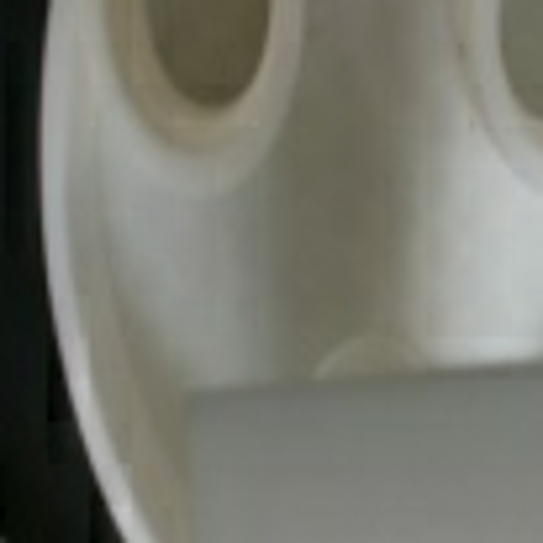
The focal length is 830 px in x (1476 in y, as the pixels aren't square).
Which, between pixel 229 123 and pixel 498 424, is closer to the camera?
pixel 498 424

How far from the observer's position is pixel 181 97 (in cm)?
14.8

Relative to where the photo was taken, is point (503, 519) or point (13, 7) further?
point (13, 7)

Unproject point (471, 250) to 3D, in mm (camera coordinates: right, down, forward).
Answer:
(36, -2, 147)

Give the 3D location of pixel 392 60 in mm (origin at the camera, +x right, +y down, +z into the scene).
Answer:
(21, -21, 145)

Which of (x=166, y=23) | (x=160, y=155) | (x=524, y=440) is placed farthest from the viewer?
(x=166, y=23)

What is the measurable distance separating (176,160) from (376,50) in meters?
0.04

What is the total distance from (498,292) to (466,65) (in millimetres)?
27

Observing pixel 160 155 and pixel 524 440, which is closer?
pixel 524 440

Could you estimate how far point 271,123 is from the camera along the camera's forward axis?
0.452 ft

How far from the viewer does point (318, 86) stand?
146mm

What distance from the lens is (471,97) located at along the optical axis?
0.434 ft

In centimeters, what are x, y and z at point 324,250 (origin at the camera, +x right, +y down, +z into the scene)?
(0.9, -0.2, 14.9)

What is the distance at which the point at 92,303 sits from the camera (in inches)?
5.67

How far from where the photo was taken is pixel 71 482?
0.17 m

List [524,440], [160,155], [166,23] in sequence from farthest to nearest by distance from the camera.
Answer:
[166,23] → [160,155] → [524,440]

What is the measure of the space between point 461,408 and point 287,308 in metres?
0.08

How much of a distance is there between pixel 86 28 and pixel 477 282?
7.0 cm

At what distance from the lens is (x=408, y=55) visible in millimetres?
145

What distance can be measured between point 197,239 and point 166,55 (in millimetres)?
19

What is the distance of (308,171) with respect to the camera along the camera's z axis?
148mm

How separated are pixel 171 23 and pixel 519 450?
8.9 cm

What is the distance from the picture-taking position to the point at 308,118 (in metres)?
0.15
